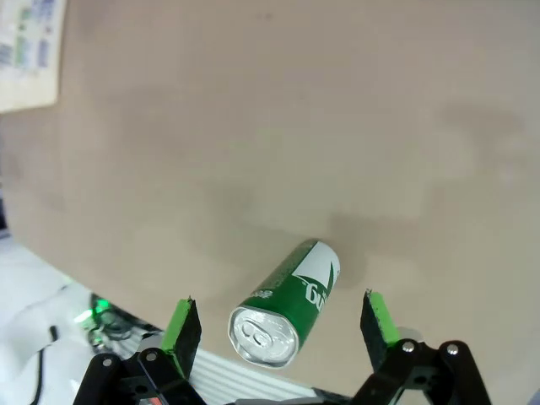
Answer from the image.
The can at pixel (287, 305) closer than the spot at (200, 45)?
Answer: Yes
